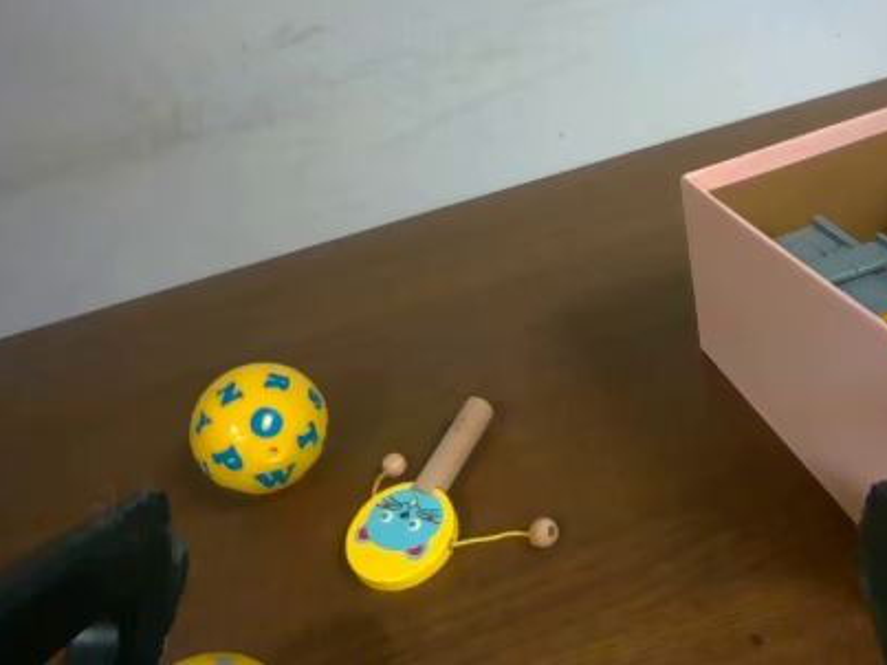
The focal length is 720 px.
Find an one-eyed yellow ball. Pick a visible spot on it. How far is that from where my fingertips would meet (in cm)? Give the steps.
Where the fingertips would meet: at (518, 524), depth ≈ 9.5 cm
One-eyed yellow ball: at (263, 410), depth ≈ 33.1 cm
Forward = object depth − fingertip depth = 33.1 − 9.5 = 23.6 cm
Right of the fingertips ≈ -12.1 cm
Down from the fingertips ≈ 3.1 cm
Distance = √(forward² + right² + down²) = √(23.6² + (-12.1)² + 3.1²) = 26.7 cm
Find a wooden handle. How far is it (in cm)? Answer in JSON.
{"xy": [452, 452], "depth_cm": 34.2}
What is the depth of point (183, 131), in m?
0.555
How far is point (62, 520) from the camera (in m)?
0.382
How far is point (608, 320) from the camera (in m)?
0.429
